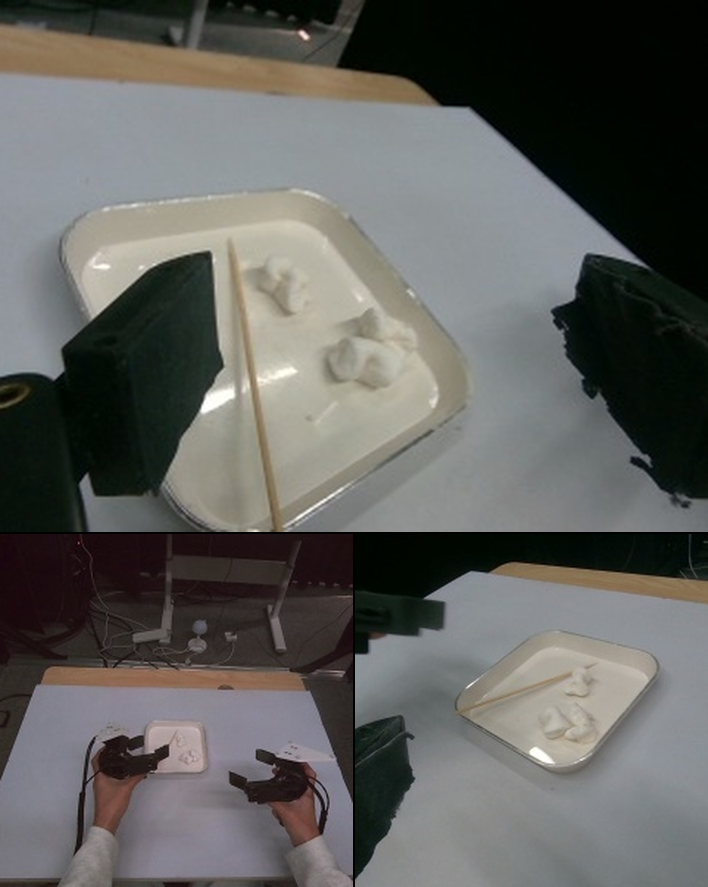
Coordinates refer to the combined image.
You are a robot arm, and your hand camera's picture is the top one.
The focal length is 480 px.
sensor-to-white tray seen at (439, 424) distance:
8 in
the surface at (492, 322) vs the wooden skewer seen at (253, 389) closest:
the wooden skewer seen at (253, 389)
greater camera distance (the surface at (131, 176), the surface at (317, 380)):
the surface at (131, 176)
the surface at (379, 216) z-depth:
13 in
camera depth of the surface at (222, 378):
8 in
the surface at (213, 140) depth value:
12 in
